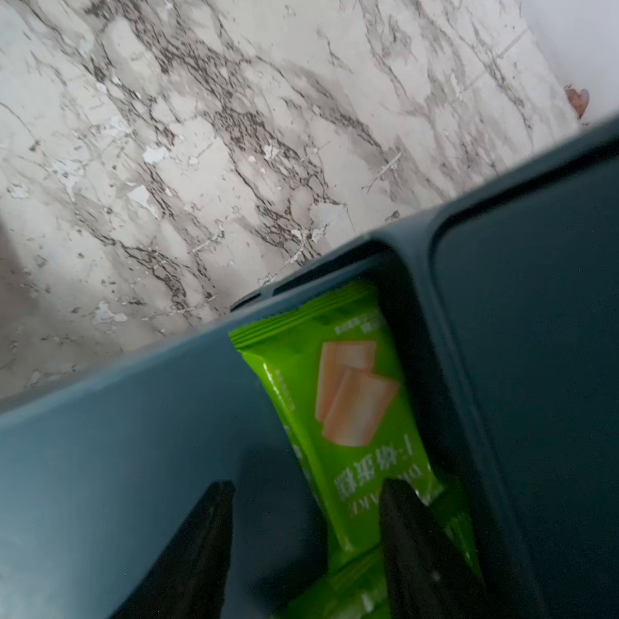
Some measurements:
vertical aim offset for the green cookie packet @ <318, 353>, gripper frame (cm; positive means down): -3
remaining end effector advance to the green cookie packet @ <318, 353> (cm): 2
